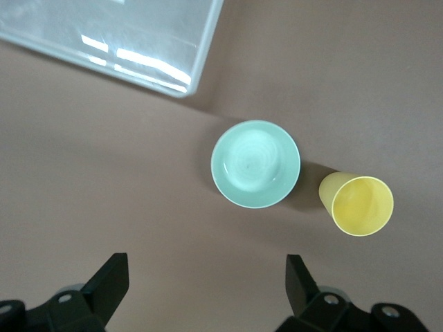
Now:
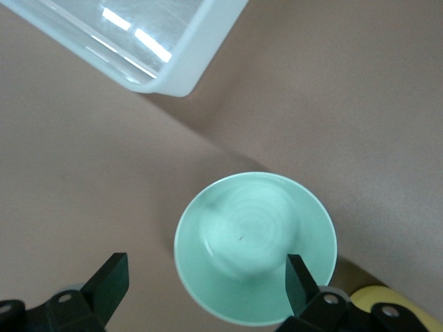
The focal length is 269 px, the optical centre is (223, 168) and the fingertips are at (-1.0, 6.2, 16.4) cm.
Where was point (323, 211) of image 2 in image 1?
[288, 137]
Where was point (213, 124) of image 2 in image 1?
[213, 105]
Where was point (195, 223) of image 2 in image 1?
[219, 165]
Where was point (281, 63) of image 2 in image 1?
[243, 58]
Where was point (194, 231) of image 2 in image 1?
[220, 169]
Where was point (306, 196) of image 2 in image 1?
[277, 130]
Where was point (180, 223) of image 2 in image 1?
[211, 166]
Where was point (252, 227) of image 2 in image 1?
[252, 159]
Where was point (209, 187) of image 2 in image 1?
[220, 141]
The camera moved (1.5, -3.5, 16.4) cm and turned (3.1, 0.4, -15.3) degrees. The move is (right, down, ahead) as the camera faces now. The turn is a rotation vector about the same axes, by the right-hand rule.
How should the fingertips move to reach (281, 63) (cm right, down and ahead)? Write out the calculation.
In image 1: (243, 58)
Lens distortion: small
With the camera's turn undone = (243, 58) rotated by (-3.1, -0.4, 15.3) degrees = (267, 83)
Parallax in y = 83 − 63 = 20 px
Pixels from centre = 83 − 168 = -85 px
Depth = (focal length × move down − pixels from centre × move ahead) / parallax = (269 × (-3.5) − (-85) × 16.4) / 20 = (-941.5 − (-1394)) / 20 = 452.5 / 20 = 22.6 cm
Right of the camera ≈ 4.8 cm
Down from the camera ≈ -9.0 cm
Offset = (right, down, depth) − fingertips = (4.8, -9.0, 22.6) − (-1.0, 6.2, 16.4) = (5.8, -15.2, 6.2) cm
Is that point where the fingertips would close? no
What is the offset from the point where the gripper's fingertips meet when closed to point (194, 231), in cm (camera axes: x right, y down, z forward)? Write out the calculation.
In image 1: (220, 169)
Lens distortion: small
With the camera's turn undone = (220, 169) rotated by (-3.1, -0.4, 15.3) degrees = (216, 182)
Parallax in y = 182 − 231 = -49 px
Pixels from centre = 182 − 168 = 14 px
Depth = (focal length × move down − pixels from centre × move ahead) / parallax = (269 × (-3.5) − 14 × 16.4) / (-49) = (-941.5 − 229.6) / (-49) = -1171.1 / (-49) = 23.9 cm
Right of the camera = (x − centre x) × depth / focal length = (194 − 223) × 23.9 / 269 = -2.6 cm
Down from the camera = (y − centre y) × depth / focal length = (231 − 168) × 23.9 / 269 = 5.6 cm
Offset = (right, down, depth) − fingertips = (-2.6, 5.6, 23.9) − (-1.0, 6.2, 16.4) = (-1.6, -0.6, 7.5) cm
Is that point where the fingertips would close? no
